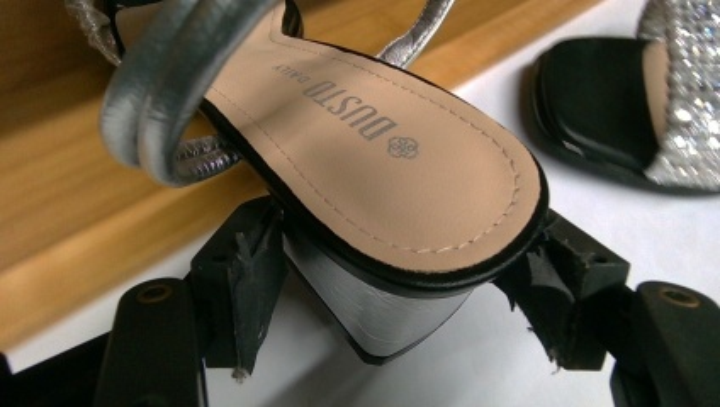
Ranking pixel column 51, row 65 and pixel column 189, row 309 by depth, the farther comes out as pixel column 51, row 65.
In this image, the depth of pixel column 698, row 55 is roughly 13.9 cm.
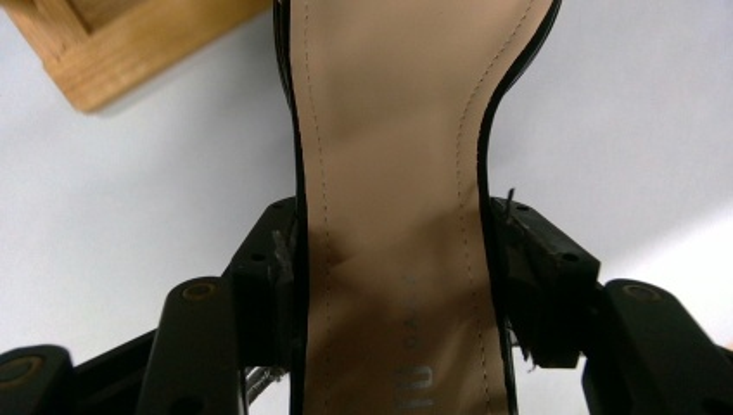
Ranking pixel column 623, row 300 and pixel column 543, row 161 by depth, the farther comes out as pixel column 543, row 161.
In this image, the depth of pixel column 44, row 332 is roughly 17.0 cm.
